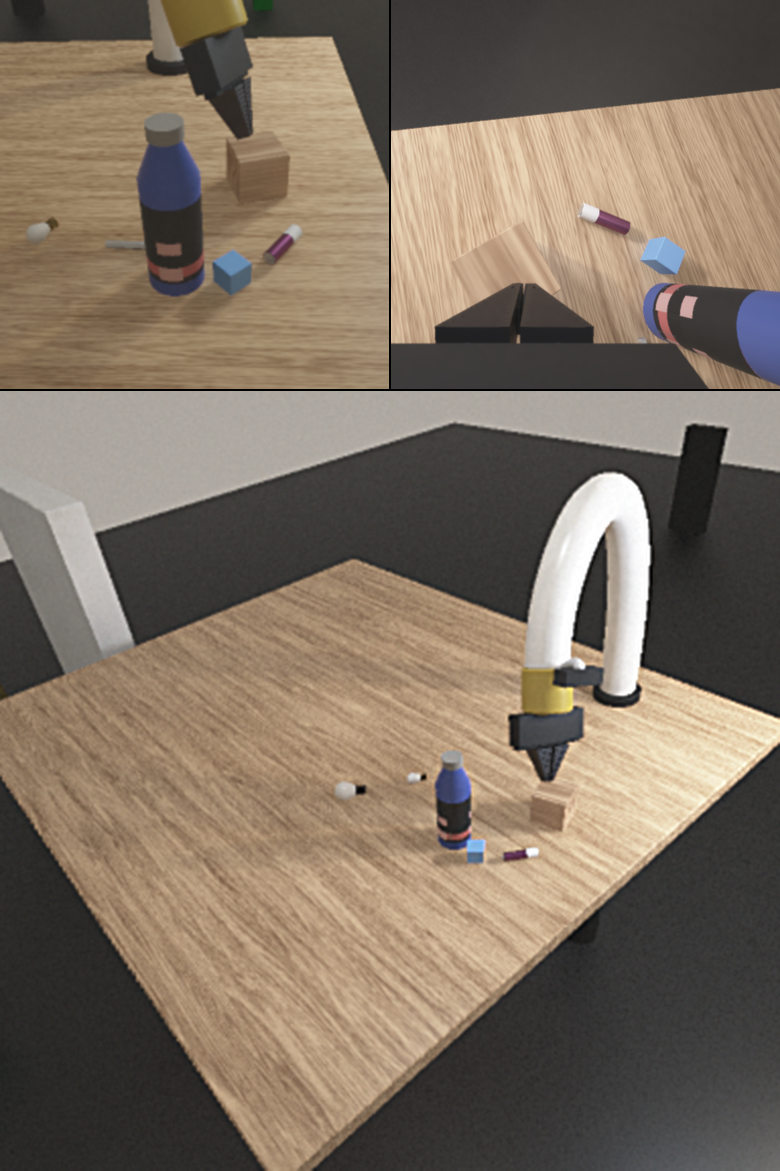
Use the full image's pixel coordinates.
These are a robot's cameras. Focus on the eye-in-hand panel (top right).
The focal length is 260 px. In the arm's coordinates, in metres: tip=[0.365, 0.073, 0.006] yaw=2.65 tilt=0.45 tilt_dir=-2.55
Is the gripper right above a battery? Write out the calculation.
Battery: at (604, 219)
Spot straight below the gripper: (520, 292)
Gap right in the picture ~ 0.083 m
Gap up in the picture ~ 0.060 m
Picture right, in the arm's axes = (cos(yaw), sin(yaw)) = (cos(2.65), sin(2.65)) = (-0.882, 0.472)
Picture up, in the arm's axes = (-sin(yaw), cos(yaw)) = (-0.472, -0.882)
Move = gap right * picture right + gap up * picture up = 0.083 * (-0.882, 0.472) + 0.060 * (-0.472, -0.882) = (-0.102, -0.014) m
Goal = tip + move = (0.365, 0.073) + (-0.102, -0.014) = (0.263, 0.059) m
Distance to move = sqrt((-0.102)**2 + (-0.014)**2) = 0.103 m
Lined up (within 0.02 m)? 0.103 >= 0.02, so no
